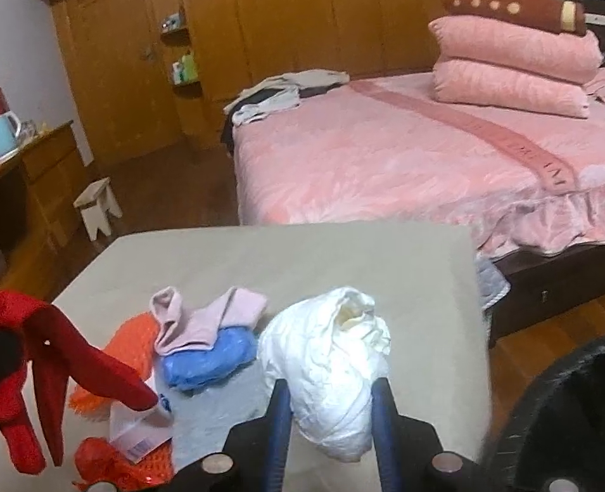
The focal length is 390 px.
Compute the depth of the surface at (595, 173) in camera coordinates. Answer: Approx. 77.0 cm
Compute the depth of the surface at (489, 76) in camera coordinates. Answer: Approx. 118.1 cm
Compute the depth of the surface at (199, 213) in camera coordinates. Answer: Approx. 208.4 cm
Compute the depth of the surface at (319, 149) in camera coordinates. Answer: Approx. 101.4 cm
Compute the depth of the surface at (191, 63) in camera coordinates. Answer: Approx. 300.6 cm
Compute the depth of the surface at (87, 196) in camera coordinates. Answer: Approx. 199.4 cm
